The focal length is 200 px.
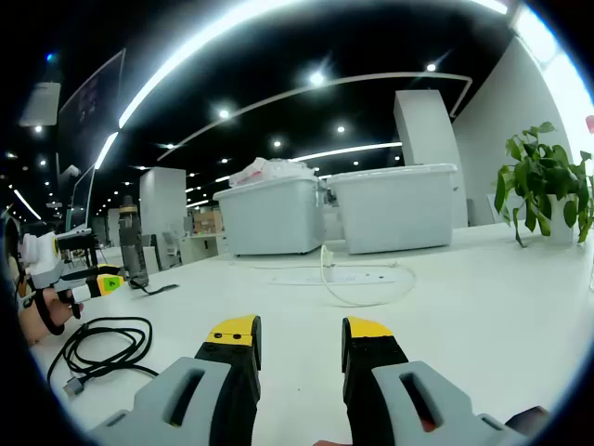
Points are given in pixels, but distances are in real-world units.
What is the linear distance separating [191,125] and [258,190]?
3.67 metres

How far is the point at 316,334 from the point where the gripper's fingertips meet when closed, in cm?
10.2

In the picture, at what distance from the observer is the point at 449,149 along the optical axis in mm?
2060

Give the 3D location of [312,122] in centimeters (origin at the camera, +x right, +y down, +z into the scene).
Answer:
(12.1, -216.7, 379.5)

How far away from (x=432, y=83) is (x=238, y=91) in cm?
323.1

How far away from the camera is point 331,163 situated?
5577mm

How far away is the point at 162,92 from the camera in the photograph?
1893 mm

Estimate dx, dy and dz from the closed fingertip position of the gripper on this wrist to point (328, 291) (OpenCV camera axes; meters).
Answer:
(0.027, 0.064, 0.204)

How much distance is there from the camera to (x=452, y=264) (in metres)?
0.33

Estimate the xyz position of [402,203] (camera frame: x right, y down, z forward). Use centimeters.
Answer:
(27.1, -5.6, 50.9)

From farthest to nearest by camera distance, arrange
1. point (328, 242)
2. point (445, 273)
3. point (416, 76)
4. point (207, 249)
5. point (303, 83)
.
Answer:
point (207, 249)
point (303, 83)
point (416, 76)
point (328, 242)
point (445, 273)

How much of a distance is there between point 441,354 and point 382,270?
0.944 ft

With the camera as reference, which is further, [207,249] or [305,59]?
[207,249]

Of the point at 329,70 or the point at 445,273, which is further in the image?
the point at 329,70

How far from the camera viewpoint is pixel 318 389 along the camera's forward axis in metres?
0.11

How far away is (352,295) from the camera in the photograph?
296mm

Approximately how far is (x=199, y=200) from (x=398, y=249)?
20.601 ft

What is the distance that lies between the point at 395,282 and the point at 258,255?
0.59 meters

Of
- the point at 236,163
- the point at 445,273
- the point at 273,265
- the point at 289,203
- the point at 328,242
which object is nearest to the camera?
the point at 445,273

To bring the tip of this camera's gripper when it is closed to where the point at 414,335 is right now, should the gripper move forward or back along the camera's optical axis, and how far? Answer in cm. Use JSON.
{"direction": "forward", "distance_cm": 3.0}

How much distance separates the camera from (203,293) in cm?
36.1

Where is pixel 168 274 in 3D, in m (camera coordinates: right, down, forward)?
(-0.466, 0.171, 0.526)

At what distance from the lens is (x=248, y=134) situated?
4.00 meters

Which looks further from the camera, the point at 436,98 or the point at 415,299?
the point at 436,98

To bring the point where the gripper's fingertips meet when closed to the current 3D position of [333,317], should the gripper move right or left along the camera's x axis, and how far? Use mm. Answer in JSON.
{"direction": "right", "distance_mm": 24}

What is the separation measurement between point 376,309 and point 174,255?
4701 mm

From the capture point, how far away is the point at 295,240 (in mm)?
687
